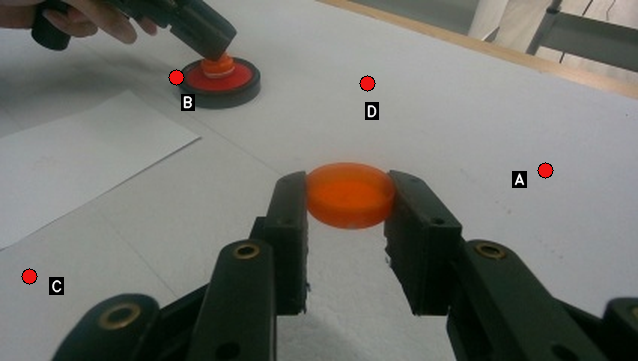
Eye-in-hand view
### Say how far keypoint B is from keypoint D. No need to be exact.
Approximately 7 inches.

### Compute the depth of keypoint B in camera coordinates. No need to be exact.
Approximately 12 inches.

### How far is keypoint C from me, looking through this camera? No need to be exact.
Approximately 6 inches.

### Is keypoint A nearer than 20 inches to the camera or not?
Yes.

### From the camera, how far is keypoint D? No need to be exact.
Approximately 12 inches.

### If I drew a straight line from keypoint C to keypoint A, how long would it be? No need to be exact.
Approximately 12 inches.

